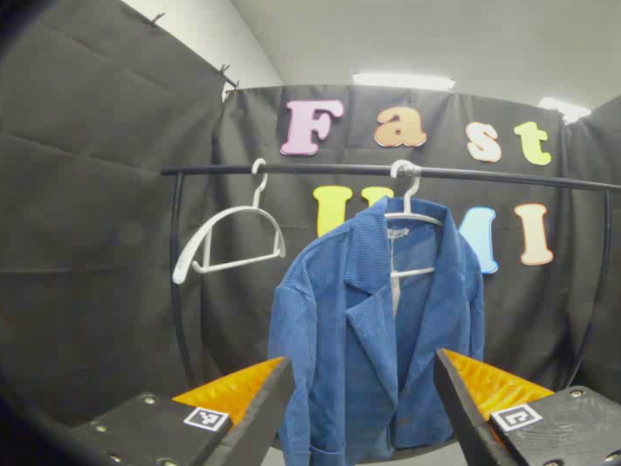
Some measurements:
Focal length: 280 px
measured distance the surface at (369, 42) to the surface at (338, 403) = 2.856 m
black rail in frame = Y
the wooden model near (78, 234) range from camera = not found
